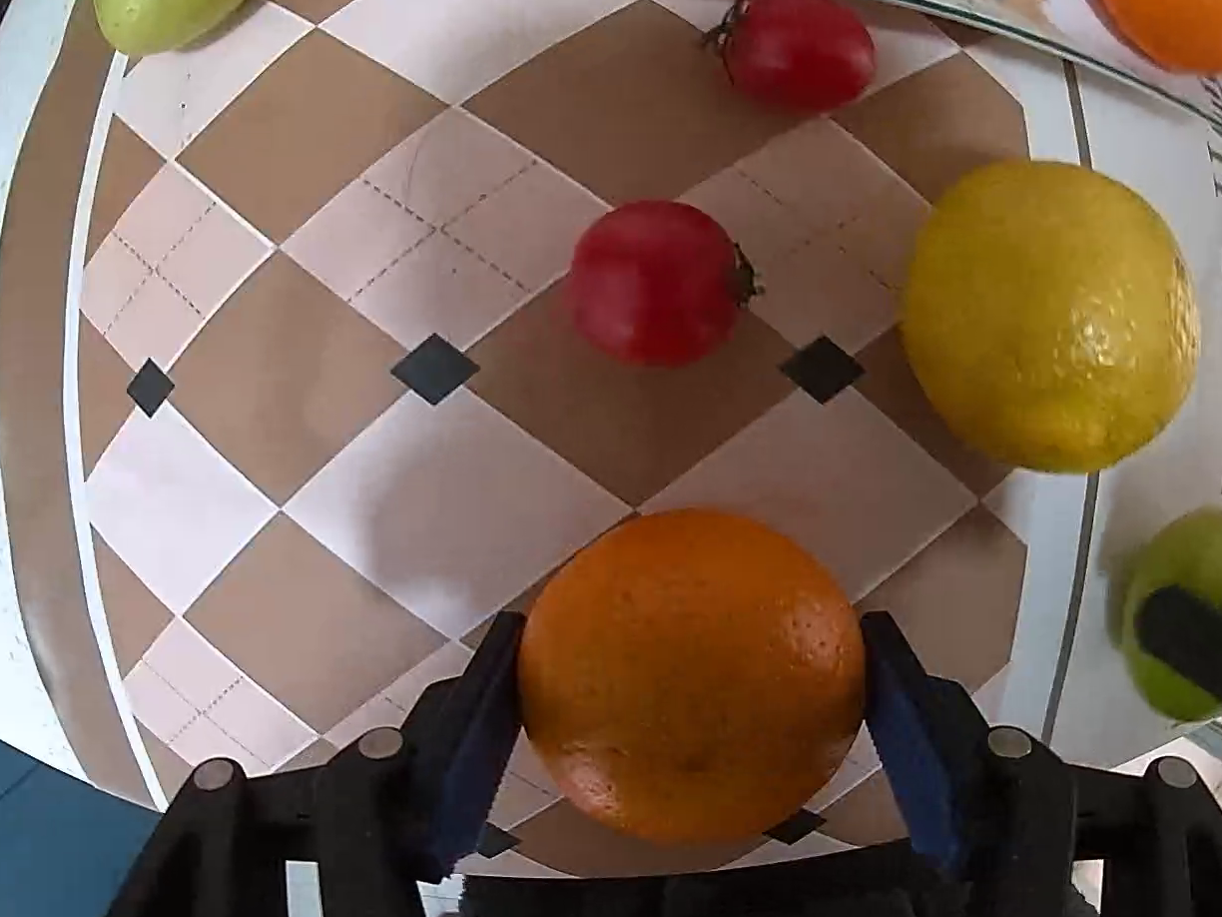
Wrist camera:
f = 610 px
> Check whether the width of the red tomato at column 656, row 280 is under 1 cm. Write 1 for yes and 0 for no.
0
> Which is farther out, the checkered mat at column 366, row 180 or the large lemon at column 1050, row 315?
the checkered mat
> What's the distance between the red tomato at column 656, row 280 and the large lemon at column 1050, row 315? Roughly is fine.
6 cm
